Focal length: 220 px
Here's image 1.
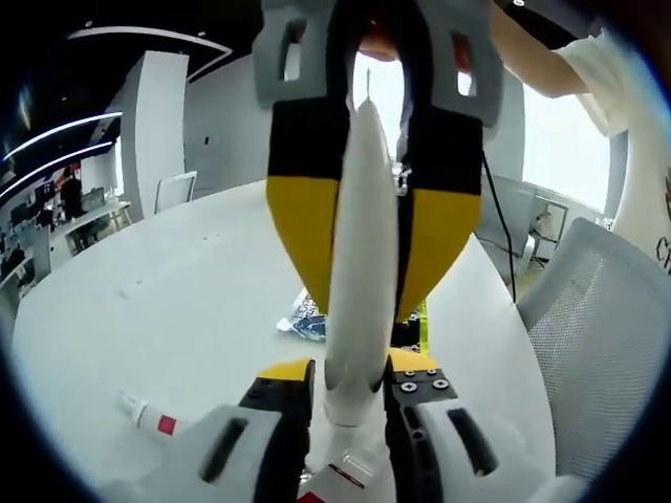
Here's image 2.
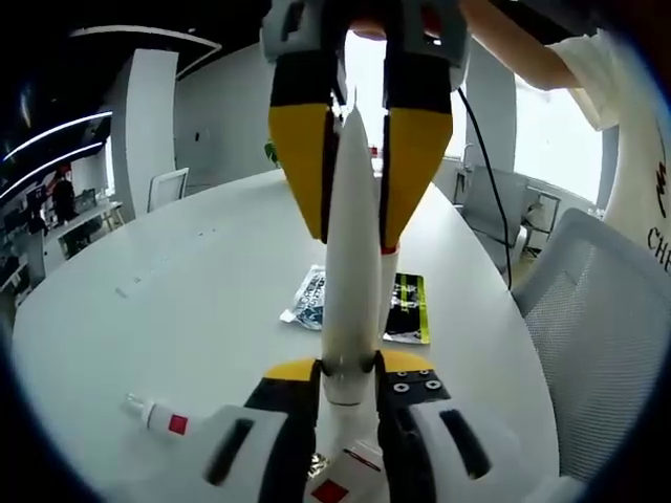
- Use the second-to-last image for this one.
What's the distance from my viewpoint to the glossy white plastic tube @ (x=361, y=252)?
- It's about 5.4 centimetres away.
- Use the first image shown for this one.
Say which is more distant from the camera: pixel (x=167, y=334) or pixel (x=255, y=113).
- Pixel (x=255, y=113) lies farther out.
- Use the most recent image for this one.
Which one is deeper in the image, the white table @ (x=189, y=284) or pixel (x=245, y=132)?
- The farther one is pixel (x=245, y=132).
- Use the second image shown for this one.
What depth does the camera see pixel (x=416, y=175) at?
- Depth: 6.3 centimetres.
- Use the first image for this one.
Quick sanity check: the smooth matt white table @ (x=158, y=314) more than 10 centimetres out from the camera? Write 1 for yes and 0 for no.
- 1
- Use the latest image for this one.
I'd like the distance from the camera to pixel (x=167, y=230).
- Its depth is about 48.6 centimetres.
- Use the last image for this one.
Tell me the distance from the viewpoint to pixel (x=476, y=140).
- Somewhere near 180.1 centimetres.
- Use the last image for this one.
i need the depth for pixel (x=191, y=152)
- Close to 255.2 centimetres.
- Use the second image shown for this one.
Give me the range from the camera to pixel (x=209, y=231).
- About 46.4 centimetres.
